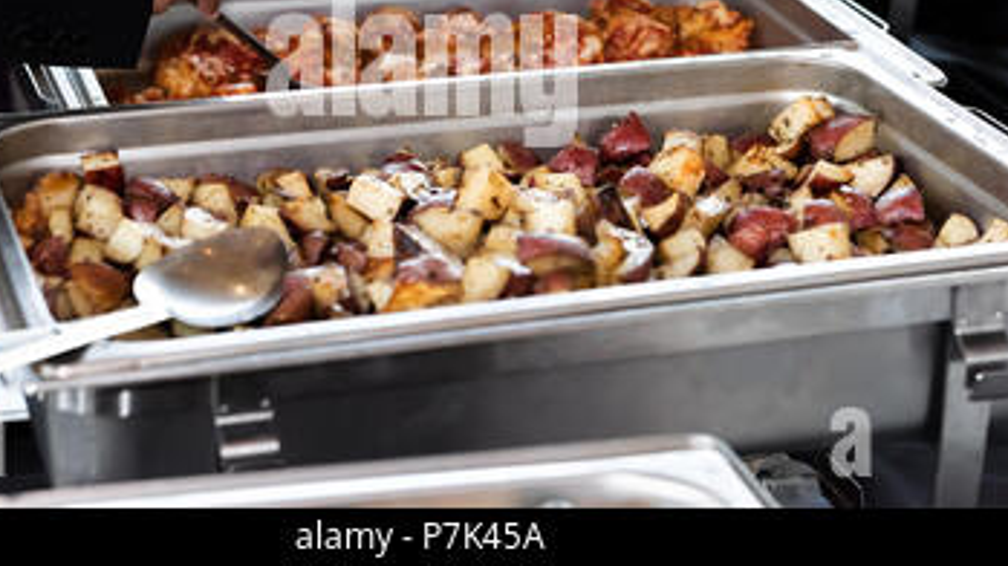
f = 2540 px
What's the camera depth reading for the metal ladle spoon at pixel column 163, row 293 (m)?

1.34 m.

